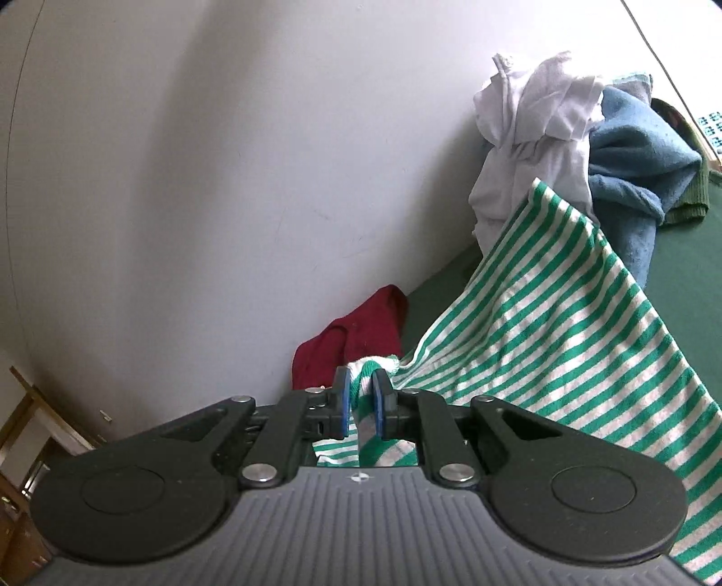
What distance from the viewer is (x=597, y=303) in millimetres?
256

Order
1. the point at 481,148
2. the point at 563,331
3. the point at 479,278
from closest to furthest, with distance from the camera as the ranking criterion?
the point at 563,331 → the point at 479,278 → the point at 481,148

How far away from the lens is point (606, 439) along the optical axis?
18.0cm

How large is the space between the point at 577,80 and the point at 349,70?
35.6cm

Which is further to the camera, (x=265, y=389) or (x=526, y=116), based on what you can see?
(x=265, y=389)

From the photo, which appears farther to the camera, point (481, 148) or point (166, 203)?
point (166, 203)

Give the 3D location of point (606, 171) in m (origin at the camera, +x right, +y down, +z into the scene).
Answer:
(0.244, -0.126, 0.258)

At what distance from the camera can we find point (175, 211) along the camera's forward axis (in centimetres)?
62.3

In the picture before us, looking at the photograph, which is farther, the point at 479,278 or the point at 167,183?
the point at 167,183

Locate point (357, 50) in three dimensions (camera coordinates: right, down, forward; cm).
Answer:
(-1.2, -39.3, 43.4)

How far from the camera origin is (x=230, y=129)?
52.3 centimetres

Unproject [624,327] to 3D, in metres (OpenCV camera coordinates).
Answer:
(0.219, 0.027, 0.221)

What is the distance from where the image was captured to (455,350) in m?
0.406

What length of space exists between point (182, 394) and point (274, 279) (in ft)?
2.080

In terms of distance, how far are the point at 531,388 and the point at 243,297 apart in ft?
2.058

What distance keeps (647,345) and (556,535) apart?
0.248m

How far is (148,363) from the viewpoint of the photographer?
927 millimetres

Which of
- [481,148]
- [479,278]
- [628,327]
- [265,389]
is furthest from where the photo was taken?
[265,389]

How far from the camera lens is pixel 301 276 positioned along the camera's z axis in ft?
2.224

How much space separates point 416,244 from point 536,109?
0.354 meters

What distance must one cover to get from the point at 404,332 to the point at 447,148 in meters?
0.320

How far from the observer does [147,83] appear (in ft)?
1.539

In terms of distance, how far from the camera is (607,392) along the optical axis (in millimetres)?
205
